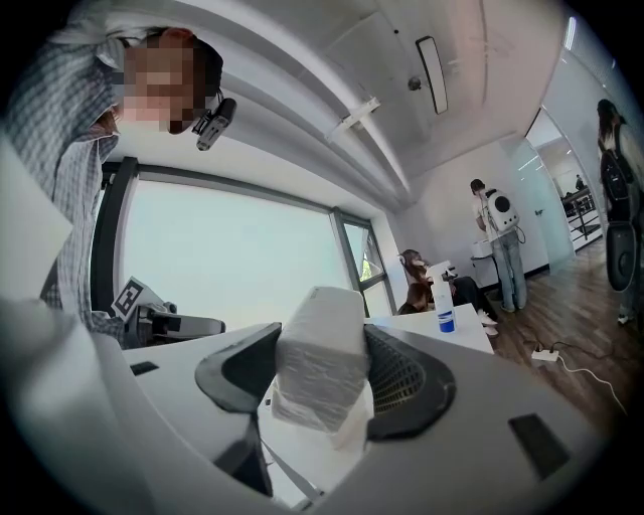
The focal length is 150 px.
In this picture, how far from the camera is the packet located at (320, 357)? Roughly is fine.
Answer: Around 77 millimeters.
In this picture, how far from the camera is the spot at (384, 307)? Roughly is fine.
Answer: Around 1997 millimeters.
In this picture, how far from the camera is the spot at (390, 251)? Roughly is fine.
Answer: Around 2045 millimeters.
In this picture, how far from the camera is the spot at (325, 245)? Roughly is fine.
Answer: Around 1417 millimeters.
In this picture, how far from the camera is the spot at (461, 229)? Roughly is fine.
Answer: Around 2088 millimeters.
In this picture, how far from the camera is the spot at (206, 239)? Roughly is fine.
Answer: Around 717 millimeters.
Depth estimate for the spot at (228, 133), please. Roughly is fine.
Answer: Roughly 553 millimeters from the viewpoint.
Along the viewing direction, how far away is the spot at (212, 293)? Roughly is fine.
Answer: Roughly 667 millimeters.
